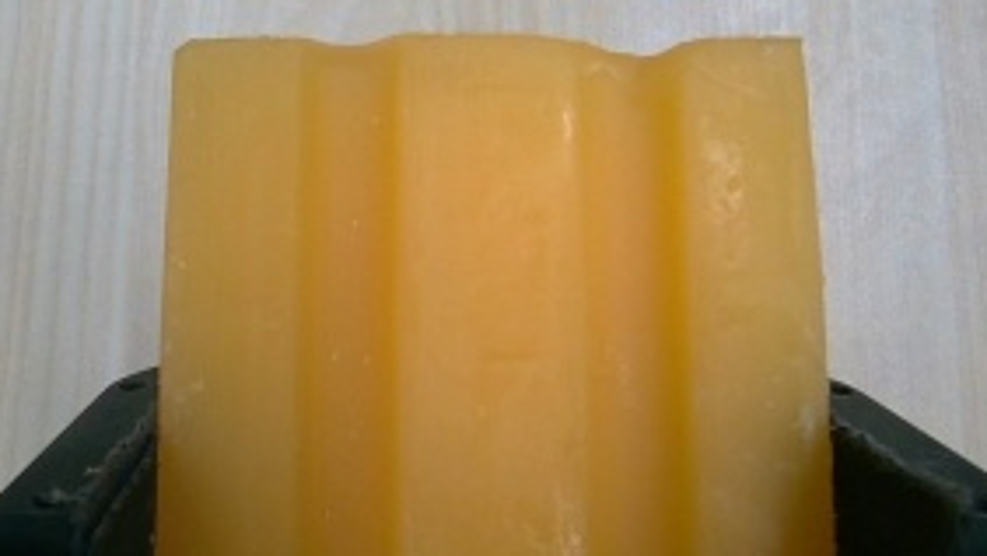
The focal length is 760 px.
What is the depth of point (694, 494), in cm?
7.2
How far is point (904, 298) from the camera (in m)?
0.166
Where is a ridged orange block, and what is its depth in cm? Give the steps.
Position in the image: (495, 533)
Edge pixels: (162, 409), (824, 409)
Apparent size = 824 - 162 = 662 px
True size ≈ 6.4 cm
Depth = focal length × true size / apparent size = 760 × 6.4 / 662 = 7.3 cm
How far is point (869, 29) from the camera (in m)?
0.173
